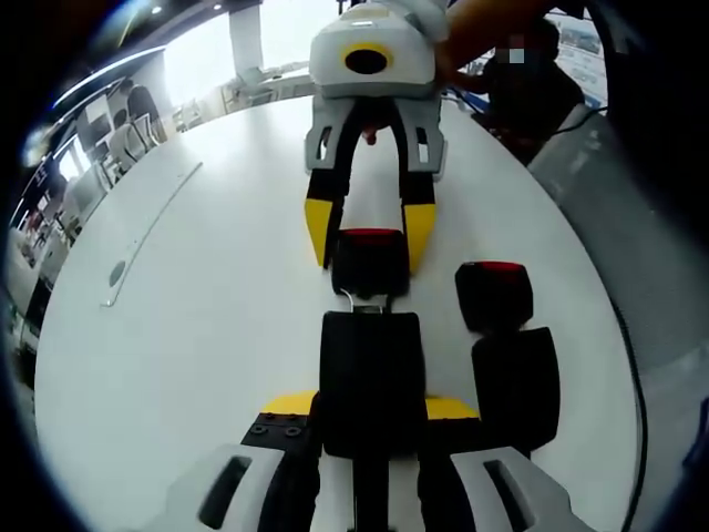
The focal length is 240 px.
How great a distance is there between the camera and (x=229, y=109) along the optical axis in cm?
230.8

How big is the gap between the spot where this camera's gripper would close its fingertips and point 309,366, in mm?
44

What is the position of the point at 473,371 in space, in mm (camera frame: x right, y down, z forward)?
(69, 56, 132)

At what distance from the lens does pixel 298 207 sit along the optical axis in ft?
0.710

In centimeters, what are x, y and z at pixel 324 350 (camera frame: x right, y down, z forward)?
(-2.2, 3.4, 11.6)

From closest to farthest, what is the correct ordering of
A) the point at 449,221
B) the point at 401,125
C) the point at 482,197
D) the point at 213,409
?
the point at 213,409 → the point at 401,125 → the point at 449,221 → the point at 482,197

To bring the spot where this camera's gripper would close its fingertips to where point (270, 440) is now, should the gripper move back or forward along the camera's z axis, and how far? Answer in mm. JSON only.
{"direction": "back", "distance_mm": 53}

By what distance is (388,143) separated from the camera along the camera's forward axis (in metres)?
0.301

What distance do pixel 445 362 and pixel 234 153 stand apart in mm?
429

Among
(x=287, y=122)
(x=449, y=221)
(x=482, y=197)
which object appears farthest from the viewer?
(x=287, y=122)

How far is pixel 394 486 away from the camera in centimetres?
9.6

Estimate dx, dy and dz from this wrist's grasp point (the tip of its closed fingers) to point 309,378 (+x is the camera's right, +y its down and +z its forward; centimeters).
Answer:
(-3.8, -0.1, 1.6)

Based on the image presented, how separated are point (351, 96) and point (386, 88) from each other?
0.089ft

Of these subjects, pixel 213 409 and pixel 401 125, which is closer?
pixel 213 409

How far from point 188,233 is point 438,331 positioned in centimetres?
26.9

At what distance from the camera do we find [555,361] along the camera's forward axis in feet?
0.334

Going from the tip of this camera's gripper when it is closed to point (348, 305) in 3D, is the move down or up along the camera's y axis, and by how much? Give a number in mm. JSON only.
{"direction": "up", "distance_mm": 44}

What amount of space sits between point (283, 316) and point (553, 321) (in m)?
0.214

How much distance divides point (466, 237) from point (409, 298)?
3.41 inches

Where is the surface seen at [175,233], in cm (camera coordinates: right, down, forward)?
(-22.7, -6.1, 20.6)

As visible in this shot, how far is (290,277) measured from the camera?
6.75 inches

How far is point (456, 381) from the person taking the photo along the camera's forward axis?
130 mm

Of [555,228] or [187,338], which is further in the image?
[555,228]

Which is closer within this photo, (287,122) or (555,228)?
(555,228)

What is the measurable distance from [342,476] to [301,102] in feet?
2.471

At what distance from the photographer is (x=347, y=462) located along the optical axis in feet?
0.343

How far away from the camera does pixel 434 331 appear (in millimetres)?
148
